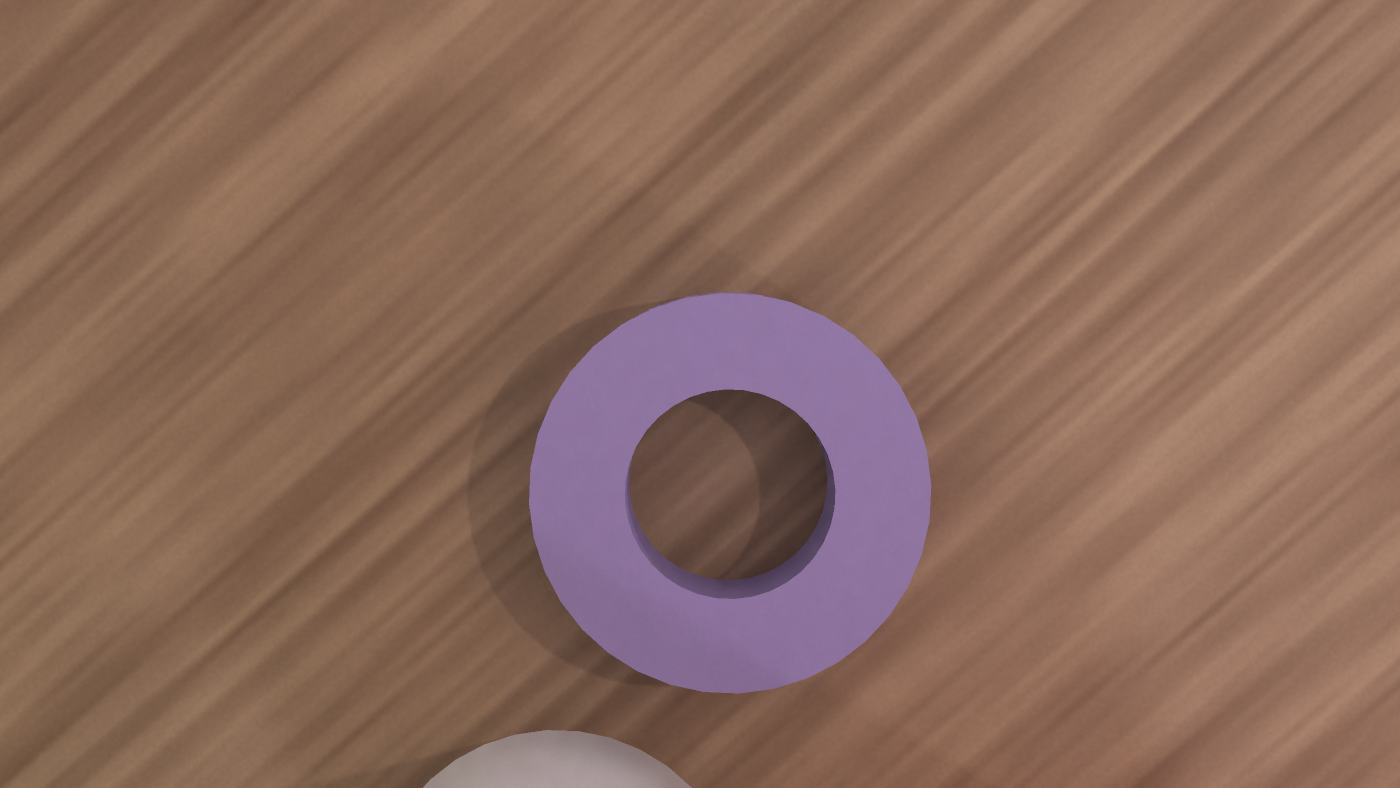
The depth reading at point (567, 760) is 310 mm.
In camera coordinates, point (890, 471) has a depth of 309 mm.
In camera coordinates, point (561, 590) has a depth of 310 mm.
